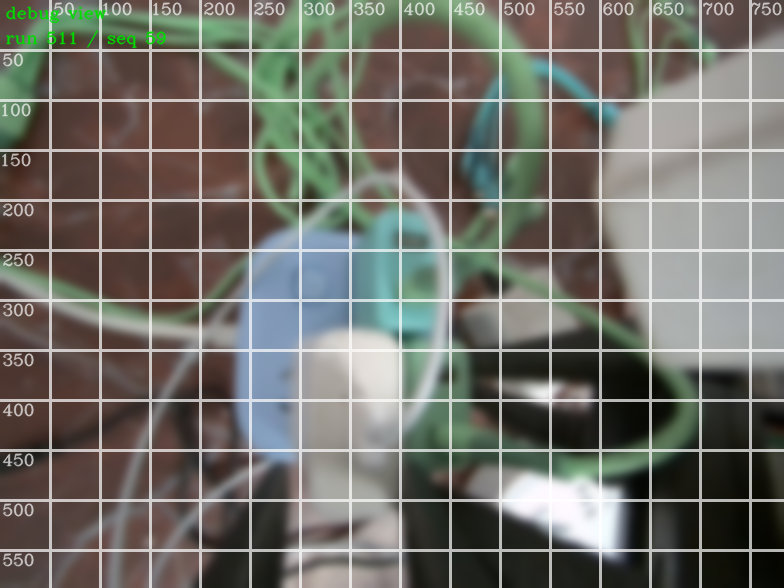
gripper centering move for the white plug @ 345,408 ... 0.1 cm to the right / 2.2 cm up
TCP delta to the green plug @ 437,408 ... 3.1 cm to the right / 0.7 cm up / 2.0 cm forward
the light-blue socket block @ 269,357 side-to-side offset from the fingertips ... 3.0 cm to the left
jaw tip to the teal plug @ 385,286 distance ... 5.7 cm
